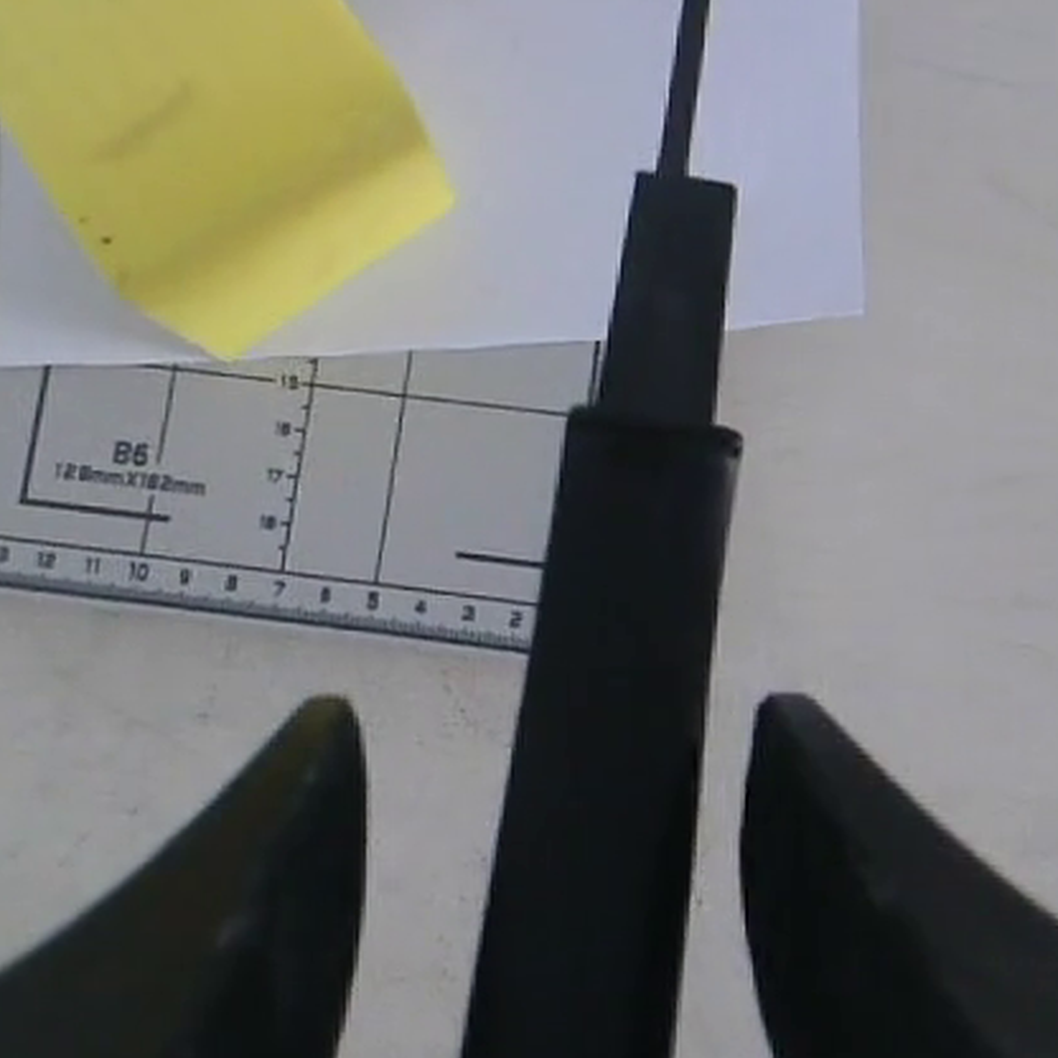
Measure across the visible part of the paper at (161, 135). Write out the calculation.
True size ≈ 5.9 cm
Edges: (56, 210), (345, 7)
Size in the image = √((345 − 56)² + (210 − 7)²) = 353 px
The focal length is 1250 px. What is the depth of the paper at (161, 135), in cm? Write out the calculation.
Distance from the camera = focal length × true size / size in the image = 1250 × 5.9 / 353 = 20.9 cm
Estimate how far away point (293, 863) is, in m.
0.088
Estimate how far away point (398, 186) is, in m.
0.236
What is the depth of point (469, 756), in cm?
29.0
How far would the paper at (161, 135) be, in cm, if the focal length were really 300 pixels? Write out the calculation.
Distance from the camera = focal length × true size / size in the image = 300 × 5.9 / 353 = 5.0 cm
